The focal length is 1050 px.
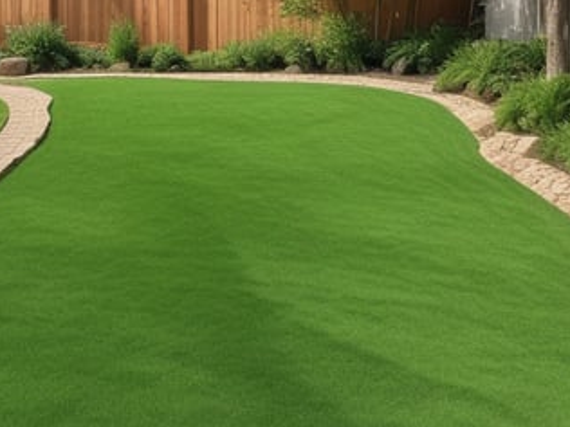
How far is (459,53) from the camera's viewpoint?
48.8 feet

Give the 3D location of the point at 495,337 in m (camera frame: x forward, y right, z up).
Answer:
(5.07, 1.02, -0.60)

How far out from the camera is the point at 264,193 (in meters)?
7.96

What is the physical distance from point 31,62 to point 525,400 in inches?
550

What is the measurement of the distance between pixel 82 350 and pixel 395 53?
499 inches

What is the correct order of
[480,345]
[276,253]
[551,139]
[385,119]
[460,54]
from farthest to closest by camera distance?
[460,54] → [385,119] → [551,139] → [276,253] → [480,345]

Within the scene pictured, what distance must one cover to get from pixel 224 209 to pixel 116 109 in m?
4.79

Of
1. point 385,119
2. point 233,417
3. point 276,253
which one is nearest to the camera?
point 233,417

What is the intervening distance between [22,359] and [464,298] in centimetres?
235

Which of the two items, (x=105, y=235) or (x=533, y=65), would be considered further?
(x=533, y=65)

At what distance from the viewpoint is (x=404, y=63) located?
16467 mm

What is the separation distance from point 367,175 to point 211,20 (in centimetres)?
1074

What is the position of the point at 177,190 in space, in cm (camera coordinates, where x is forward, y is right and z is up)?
(800, -82, 18)

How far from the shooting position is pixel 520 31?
16504 mm

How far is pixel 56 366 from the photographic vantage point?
456cm

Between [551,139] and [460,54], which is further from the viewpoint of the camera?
[460,54]

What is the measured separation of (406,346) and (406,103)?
26.5ft

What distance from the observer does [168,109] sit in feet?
39.1

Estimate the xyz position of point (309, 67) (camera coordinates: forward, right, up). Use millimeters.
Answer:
(17281, 404, 2426)

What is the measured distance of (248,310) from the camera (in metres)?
5.30

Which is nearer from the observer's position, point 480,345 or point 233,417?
point 233,417

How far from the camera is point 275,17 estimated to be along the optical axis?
18889mm

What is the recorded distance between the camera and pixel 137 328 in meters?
5.02
